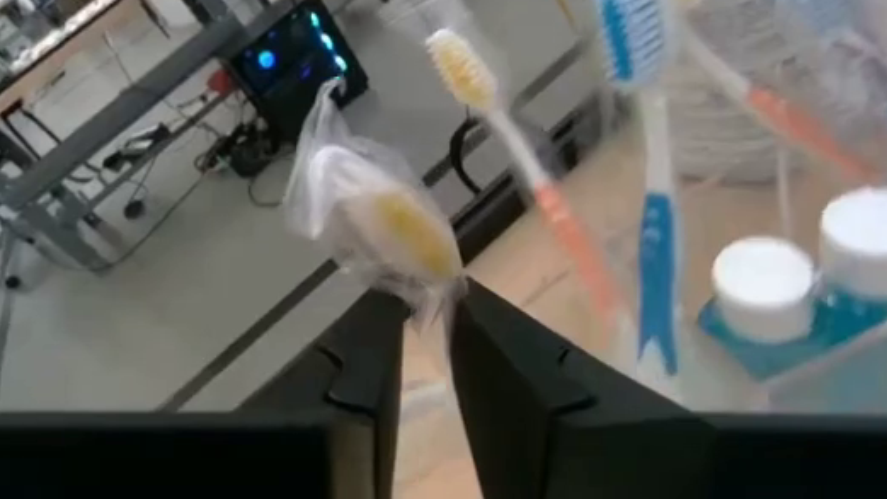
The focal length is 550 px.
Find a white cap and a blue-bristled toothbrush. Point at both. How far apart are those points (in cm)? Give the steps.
White cap: at (763, 269), depth ≈ 14.8 cm
Blue-bristled toothbrush: at (639, 33), depth ≈ 14.2 cm
Gap in the image plane ≈ 7.2 cm
Depth gap = 14.8 - 14.2 = 0.6 cm
Total distance = √(gap in the image plane² + depth gap²) = √(7.2² + 0.6²) = 7.2 cm
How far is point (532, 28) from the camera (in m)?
2.129
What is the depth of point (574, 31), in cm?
196.7
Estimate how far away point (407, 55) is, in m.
2.498
